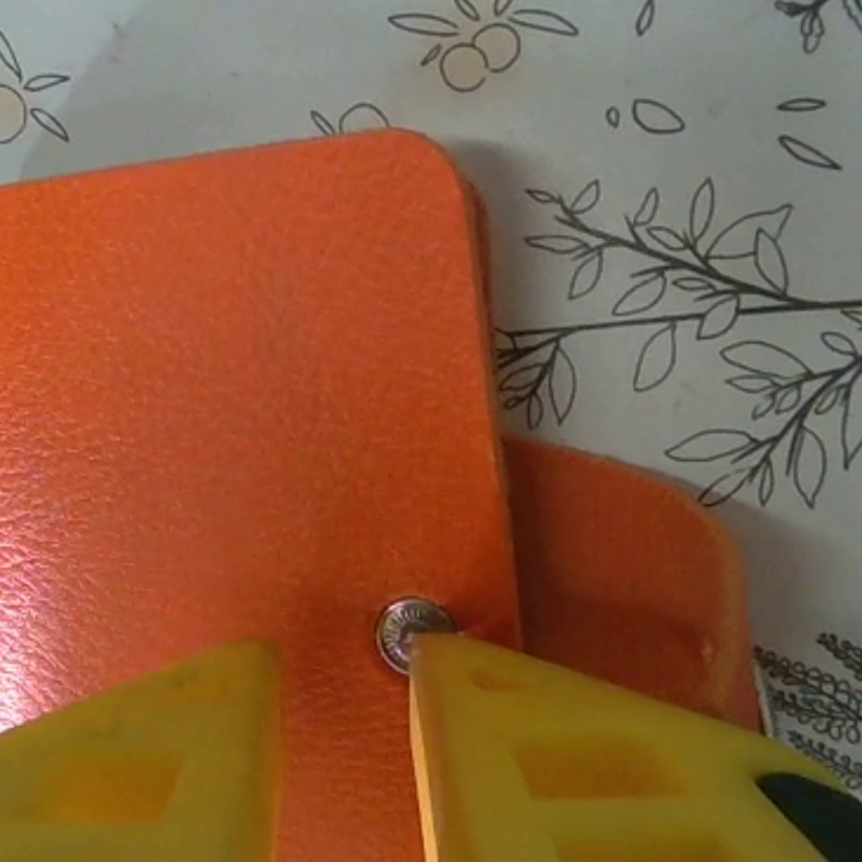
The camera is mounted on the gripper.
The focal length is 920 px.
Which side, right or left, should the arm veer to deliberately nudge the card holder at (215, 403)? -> left
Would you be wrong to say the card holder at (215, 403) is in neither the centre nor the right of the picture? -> no
